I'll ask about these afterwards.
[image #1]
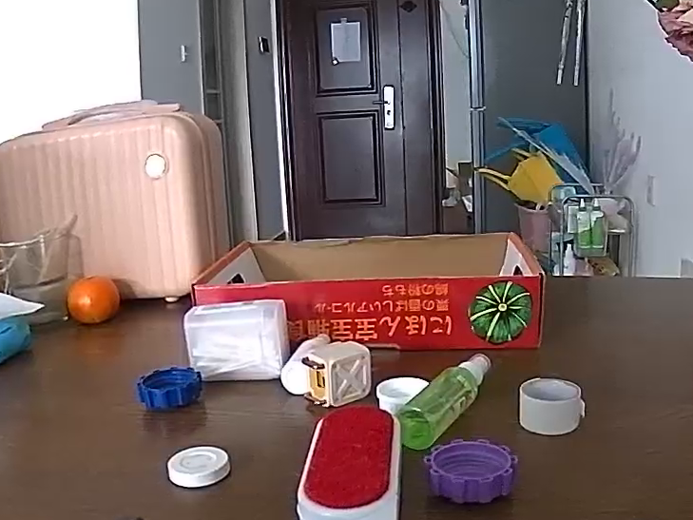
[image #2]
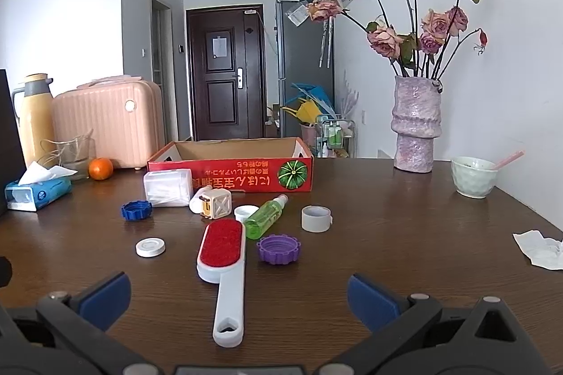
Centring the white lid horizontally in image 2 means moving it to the right.
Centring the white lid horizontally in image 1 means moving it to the right.
